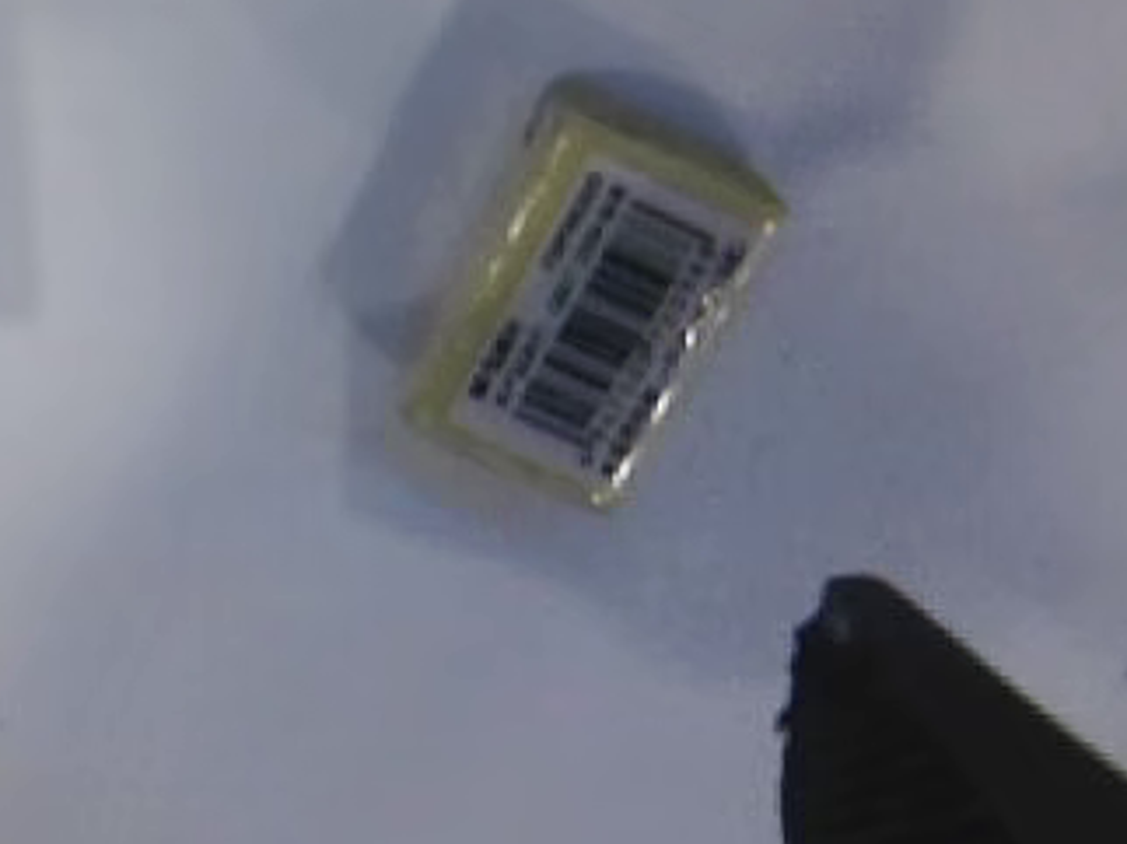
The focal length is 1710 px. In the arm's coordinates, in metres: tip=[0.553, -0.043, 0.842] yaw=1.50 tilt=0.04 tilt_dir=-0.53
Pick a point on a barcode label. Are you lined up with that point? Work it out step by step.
Barcode label: at (596, 334)
Going straight down, the gripper lands at: (374, 336)
Offset right in the image ≈ 0.019 m
Offset up in the image ≈ 0.006 m
Image right, in the arm's axes = (cos(yaw), sin(yaw)) = (cos(1.50), sin(1.50)) = (0.071, 0.997)
Image up, in the arm's axes = (-sin(yaw), cos(yaw)) = (-0.997, 0.071)
Move = offset right × image right + offset up × image up = 0.019 × (0.071, 0.997) + 0.006 × (-0.997, 0.071) = (-0.005, 0.019) m
Target = tip + move = (0.553, -0.043) + (-0.005, 0.019) = (0.548, -0.024) m
Distance to move = √((-0.005)² + 0.019²) = 0.01965 m
Lined up (within 0.02 m)? 0.01965 < 0.02, so yes
